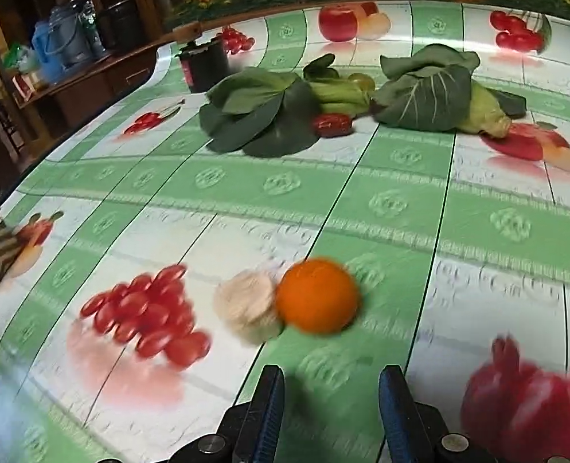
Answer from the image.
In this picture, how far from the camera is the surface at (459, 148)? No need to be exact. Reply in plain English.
The distance between the lens and the surface at (459, 148) is 22 cm.

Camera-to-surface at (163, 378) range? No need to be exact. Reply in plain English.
Relative to the camera, the surface at (163, 378) sits at a depth of 14 cm.

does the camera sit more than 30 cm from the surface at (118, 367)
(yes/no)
No.

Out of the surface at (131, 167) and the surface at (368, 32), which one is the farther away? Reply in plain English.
Between the surface at (368, 32) and the surface at (131, 167), the one that lies farther from the camera is the surface at (368, 32).

